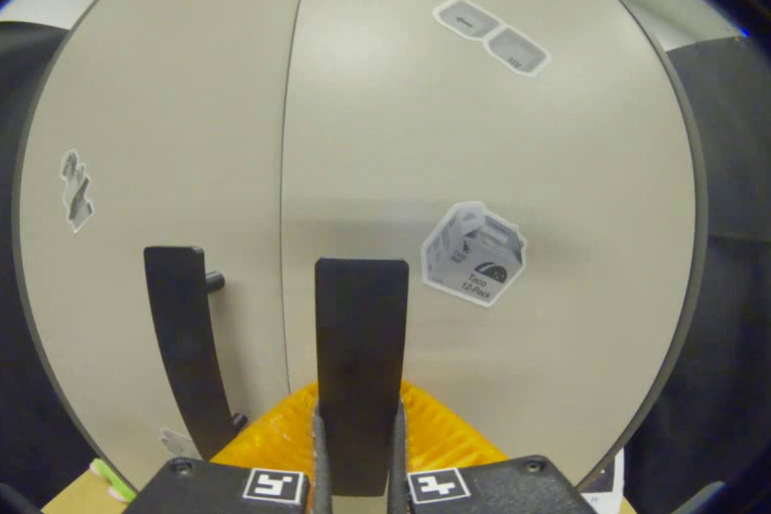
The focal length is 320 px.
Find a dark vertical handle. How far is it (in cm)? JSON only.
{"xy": [363, 286], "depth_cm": 10.2}
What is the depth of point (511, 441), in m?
0.151
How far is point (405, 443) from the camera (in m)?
0.086
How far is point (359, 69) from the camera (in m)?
0.123
